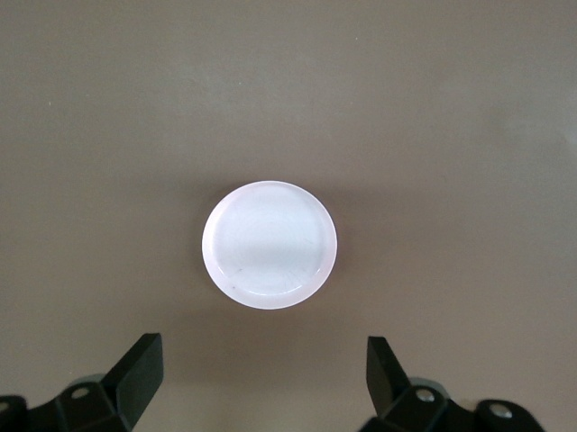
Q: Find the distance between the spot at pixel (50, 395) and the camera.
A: approximately 0.527 m
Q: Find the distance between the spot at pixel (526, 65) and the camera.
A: approximately 0.470 m
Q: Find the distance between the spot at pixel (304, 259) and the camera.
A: approximately 0.504 m
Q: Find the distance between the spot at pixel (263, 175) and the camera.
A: approximately 0.478 m
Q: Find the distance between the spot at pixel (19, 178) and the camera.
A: approximately 0.457 m
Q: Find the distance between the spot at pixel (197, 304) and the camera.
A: approximately 0.512 m
